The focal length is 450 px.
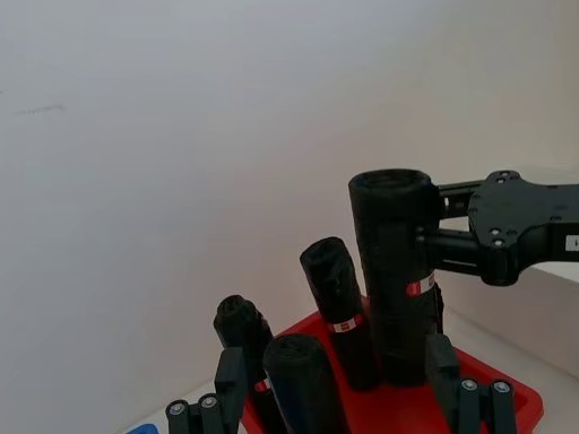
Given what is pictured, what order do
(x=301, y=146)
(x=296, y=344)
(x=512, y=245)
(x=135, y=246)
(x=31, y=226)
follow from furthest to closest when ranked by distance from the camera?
(x=301, y=146), (x=135, y=246), (x=31, y=226), (x=296, y=344), (x=512, y=245)

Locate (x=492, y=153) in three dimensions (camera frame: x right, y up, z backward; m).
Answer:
(0.323, 0.102, -0.687)

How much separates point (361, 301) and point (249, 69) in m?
0.28

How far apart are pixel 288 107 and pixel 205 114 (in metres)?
0.10

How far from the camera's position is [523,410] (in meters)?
0.29

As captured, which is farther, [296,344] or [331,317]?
[331,317]

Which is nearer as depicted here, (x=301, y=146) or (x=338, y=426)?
(x=338, y=426)

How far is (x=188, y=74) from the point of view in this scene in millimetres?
474

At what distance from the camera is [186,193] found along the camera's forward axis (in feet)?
1.62

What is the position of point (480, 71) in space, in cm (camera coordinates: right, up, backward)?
(28.6, 21.8, -64.5)

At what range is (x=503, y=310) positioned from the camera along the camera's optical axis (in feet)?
1.40

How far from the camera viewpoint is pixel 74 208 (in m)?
0.45

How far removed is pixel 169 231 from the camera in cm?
49.4

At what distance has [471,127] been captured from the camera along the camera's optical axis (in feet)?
2.16

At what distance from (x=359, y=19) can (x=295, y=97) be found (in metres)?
0.13

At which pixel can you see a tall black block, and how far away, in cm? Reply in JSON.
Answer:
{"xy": [305, 391], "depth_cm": 27.5}

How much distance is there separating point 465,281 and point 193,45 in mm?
381

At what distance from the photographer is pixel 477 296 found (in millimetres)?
457
